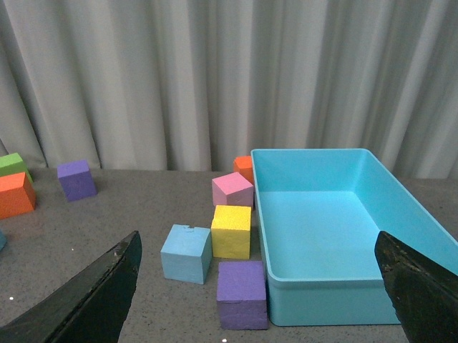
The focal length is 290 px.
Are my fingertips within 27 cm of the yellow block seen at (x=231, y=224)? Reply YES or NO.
NO

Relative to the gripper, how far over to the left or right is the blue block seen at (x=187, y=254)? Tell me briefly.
Should be 6.8 cm to the left.

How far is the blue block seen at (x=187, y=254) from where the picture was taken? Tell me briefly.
The depth is 40.0 cm.

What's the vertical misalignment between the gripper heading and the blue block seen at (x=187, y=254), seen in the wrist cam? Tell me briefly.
22.7 cm down in the tool frame.

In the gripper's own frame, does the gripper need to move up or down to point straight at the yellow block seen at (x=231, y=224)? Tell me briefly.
The gripper should go down.

